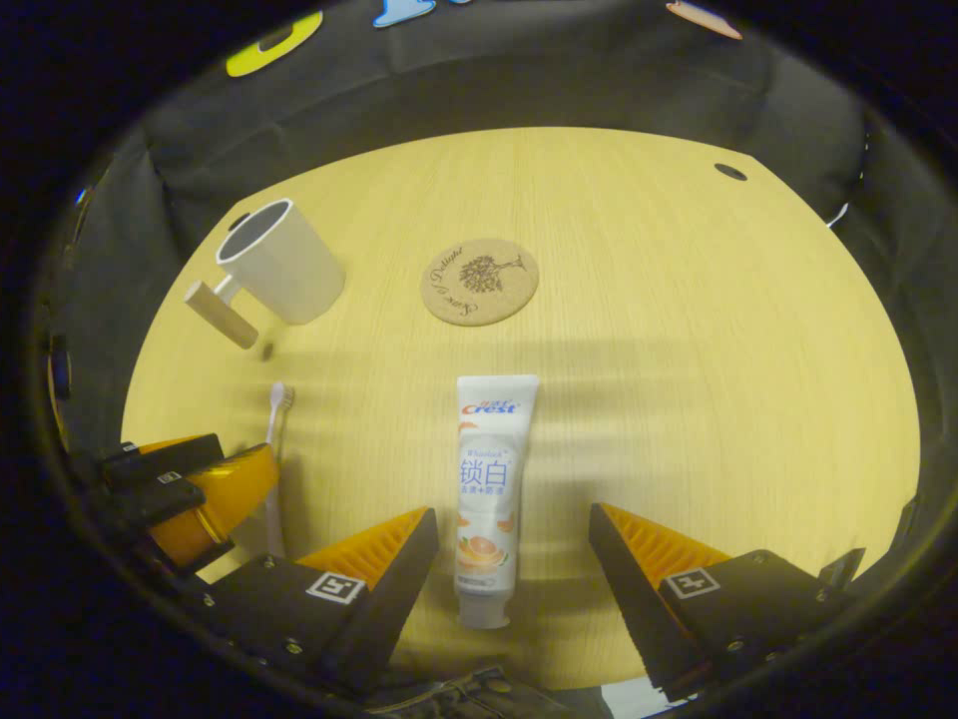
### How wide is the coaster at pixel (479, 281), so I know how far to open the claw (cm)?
Best guess: 8.6 cm.

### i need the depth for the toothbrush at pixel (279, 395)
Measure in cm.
Estimated at 18.5 cm.

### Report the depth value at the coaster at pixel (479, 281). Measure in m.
I'd estimate 0.219 m.

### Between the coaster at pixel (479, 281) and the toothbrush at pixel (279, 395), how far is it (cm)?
Best guess: 17.5 cm.

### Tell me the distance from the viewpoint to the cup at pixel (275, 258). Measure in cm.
Looks like 15.5 cm.

